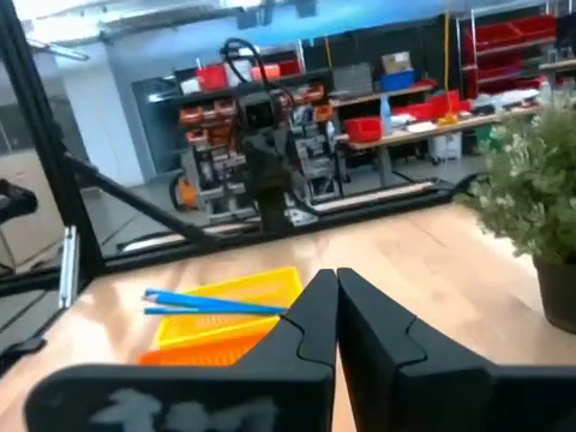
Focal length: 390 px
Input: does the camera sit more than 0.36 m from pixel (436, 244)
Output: Yep.
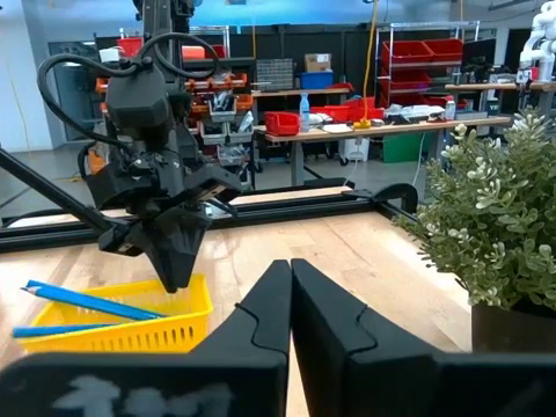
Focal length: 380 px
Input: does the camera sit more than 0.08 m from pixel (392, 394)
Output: Nope.
